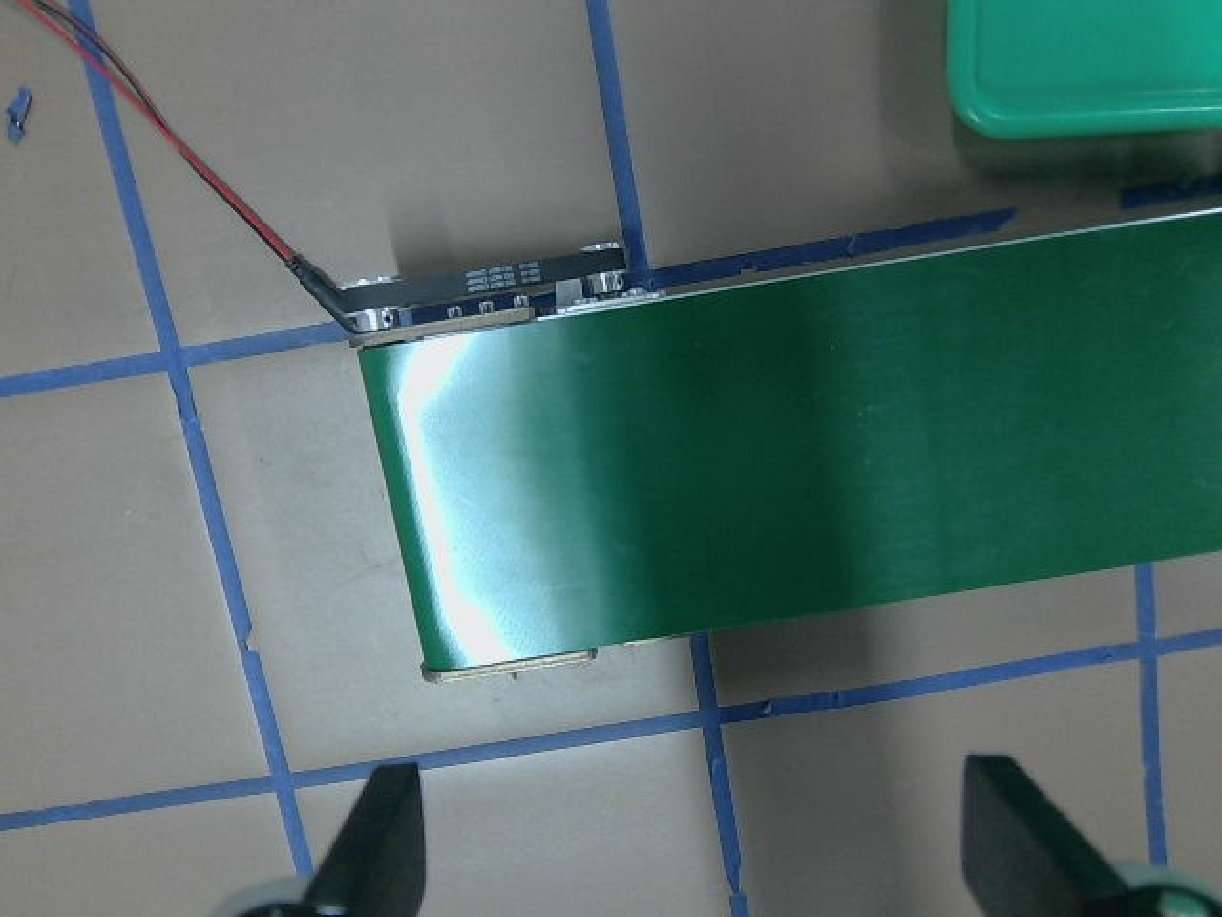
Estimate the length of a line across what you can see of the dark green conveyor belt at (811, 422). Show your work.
Physical size ≈ 14.7 cm
Opposite edges: (789, 280), (841, 608)
Size in the image = √((841 - 789)² + (608 - 280)²) = 332 px
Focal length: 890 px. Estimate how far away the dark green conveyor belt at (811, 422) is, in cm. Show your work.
Depth = focal length · physical size / size in the image = 890 · 14.7 / 332 = 39.4 cm
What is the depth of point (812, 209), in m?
0.434
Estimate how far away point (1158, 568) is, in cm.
47.1
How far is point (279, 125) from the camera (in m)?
0.425
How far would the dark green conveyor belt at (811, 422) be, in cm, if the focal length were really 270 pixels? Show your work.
Depth = focal length · physical size / size in the image = 270 · 14.7 / 332 = 12.0 cm
